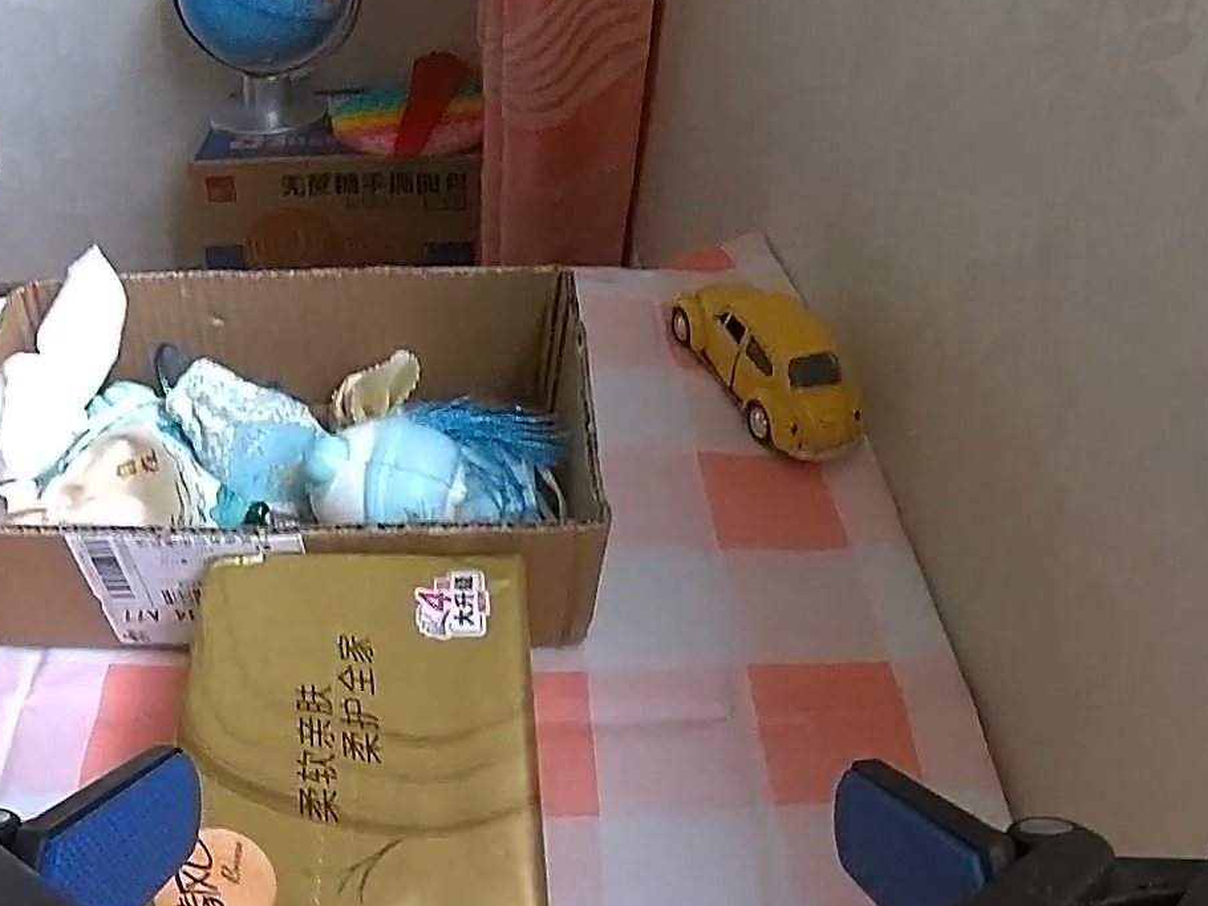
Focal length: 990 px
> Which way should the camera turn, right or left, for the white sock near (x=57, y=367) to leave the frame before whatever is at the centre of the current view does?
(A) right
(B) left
A
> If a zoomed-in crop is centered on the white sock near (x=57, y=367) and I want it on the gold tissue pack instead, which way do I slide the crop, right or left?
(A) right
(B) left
A
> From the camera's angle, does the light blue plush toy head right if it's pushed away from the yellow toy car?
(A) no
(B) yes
A
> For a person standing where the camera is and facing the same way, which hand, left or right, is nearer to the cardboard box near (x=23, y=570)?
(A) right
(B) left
B
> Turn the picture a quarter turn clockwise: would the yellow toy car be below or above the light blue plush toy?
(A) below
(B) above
A
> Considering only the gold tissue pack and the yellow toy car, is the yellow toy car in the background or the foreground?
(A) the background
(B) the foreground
A
